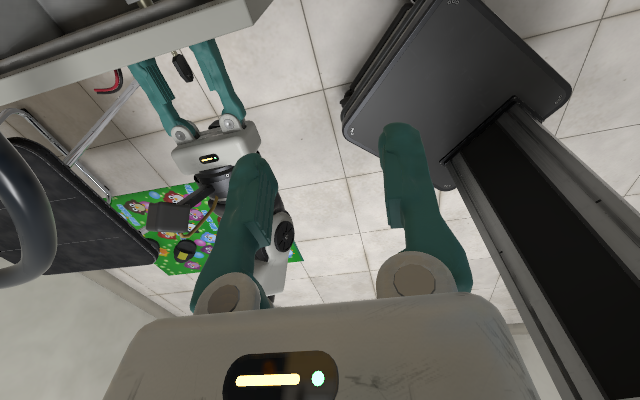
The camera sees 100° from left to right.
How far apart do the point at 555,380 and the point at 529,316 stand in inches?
3.65

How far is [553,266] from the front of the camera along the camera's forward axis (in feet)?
1.51

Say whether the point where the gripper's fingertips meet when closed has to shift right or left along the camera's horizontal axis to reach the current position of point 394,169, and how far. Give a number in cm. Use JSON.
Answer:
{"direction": "right", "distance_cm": 2.4}

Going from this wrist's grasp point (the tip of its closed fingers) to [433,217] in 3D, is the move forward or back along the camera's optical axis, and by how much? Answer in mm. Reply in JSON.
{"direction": "back", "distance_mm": 45}

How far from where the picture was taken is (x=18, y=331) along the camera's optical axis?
1341 mm

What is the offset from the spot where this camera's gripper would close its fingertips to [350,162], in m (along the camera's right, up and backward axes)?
(0.125, 0.138, -0.995)

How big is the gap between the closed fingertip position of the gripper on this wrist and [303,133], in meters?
0.94

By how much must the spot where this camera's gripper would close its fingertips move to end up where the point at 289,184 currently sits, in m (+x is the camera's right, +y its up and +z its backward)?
(-0.139, 0.052, -1.090)

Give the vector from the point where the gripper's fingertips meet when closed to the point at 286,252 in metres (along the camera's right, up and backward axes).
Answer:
(-0.042, -0.081, -0.200)

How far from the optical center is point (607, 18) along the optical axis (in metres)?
0.75

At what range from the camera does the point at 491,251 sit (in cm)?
56.8

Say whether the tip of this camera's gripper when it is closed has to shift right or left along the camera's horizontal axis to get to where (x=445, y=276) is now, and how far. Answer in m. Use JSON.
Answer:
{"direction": "right", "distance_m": 0.027}

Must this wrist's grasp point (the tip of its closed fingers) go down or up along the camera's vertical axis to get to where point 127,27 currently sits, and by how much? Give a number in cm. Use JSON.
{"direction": "up", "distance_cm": 10.3}

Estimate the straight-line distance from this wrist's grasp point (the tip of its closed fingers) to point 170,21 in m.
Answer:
0.13

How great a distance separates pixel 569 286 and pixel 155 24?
62.0 cm

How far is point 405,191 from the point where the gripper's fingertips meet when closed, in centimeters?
4.7

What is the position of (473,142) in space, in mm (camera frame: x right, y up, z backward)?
(414, 155, -725)

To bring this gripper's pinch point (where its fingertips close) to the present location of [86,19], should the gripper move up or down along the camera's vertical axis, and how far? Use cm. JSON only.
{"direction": "up", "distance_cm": 16.0}

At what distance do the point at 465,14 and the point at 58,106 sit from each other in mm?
1313

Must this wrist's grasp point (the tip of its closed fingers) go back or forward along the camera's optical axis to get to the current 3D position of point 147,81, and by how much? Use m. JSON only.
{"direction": "forward", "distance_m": 0.102}
